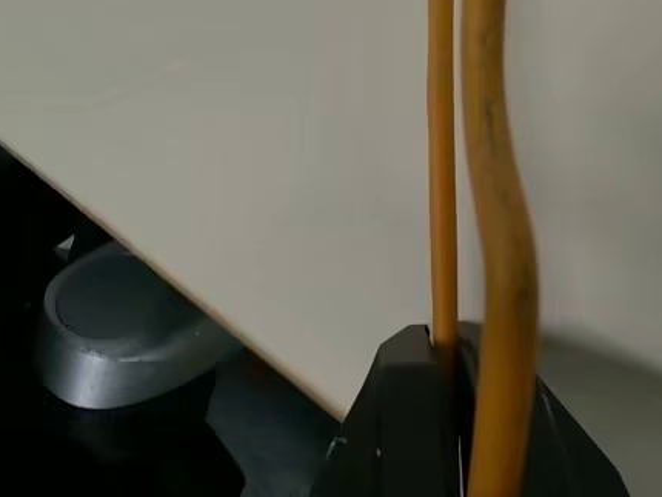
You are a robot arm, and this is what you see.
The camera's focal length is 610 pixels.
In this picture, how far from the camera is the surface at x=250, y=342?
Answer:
approx. 127 mm
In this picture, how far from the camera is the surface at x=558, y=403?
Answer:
approx. 71 mm
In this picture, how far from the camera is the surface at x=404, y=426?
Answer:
approx. 66 mm
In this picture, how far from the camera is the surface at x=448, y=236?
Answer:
approx. 94 mm
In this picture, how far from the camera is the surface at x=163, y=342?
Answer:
approx. 306 mm
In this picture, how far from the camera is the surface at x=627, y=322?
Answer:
approx. 85 mm
